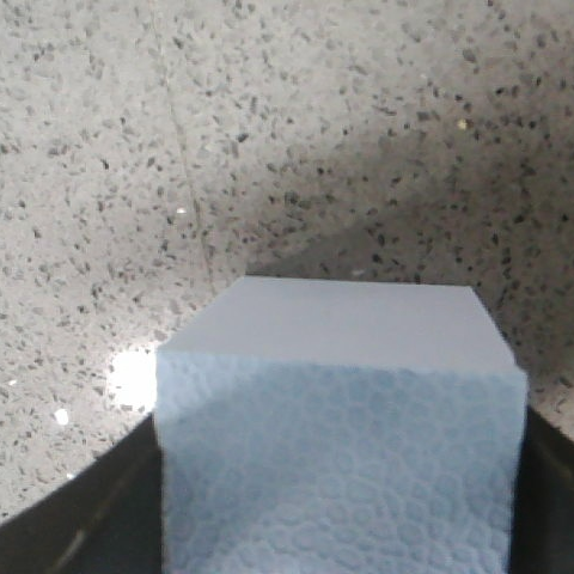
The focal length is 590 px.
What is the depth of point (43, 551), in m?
0.065
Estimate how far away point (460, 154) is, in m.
0.145
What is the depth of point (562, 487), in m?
0.079
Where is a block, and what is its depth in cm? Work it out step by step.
Position in the image: (341, 419)
Edges: (157, 425), (523, 425)
Span in the image = 523 - 157 = 366 px
True span ~ 5.8 cm
Depth = focal length * true span / span in the image = 590 * 5.8 / 366 = 9.3 cm
